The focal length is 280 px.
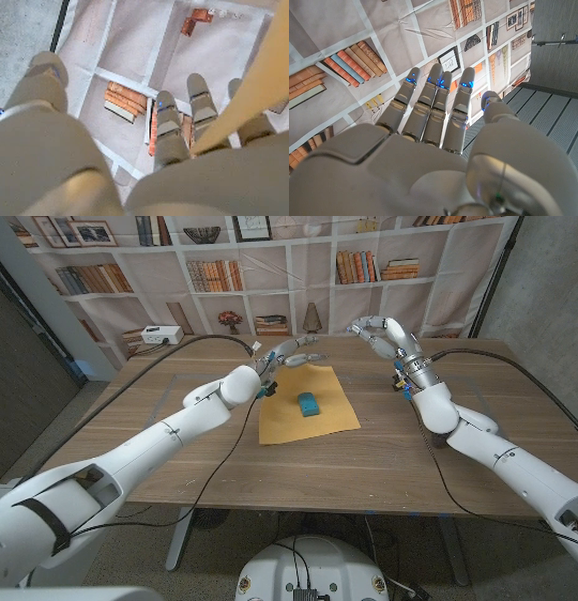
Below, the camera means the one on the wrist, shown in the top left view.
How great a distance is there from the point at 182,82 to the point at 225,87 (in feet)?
0.299

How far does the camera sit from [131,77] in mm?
618

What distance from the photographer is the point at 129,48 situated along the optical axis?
2.071 ft

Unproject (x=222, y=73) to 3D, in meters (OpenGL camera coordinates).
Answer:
(0.139, 0.057, -0.478)

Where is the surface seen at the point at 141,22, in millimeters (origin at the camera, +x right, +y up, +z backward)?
(-5, 180, -619)

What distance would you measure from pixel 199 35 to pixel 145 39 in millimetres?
139

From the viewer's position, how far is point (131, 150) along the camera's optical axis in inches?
23.27

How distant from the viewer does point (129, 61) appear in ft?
2.054

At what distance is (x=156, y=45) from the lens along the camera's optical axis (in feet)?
1.912

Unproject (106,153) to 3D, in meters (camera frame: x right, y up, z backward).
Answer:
(-0.084, -0.092, -0.641)

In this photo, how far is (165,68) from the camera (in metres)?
0.561

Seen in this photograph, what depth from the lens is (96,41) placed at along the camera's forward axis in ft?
2.344

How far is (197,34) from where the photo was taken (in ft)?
1.708

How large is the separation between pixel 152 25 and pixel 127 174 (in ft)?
0.982

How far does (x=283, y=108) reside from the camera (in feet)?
1.333
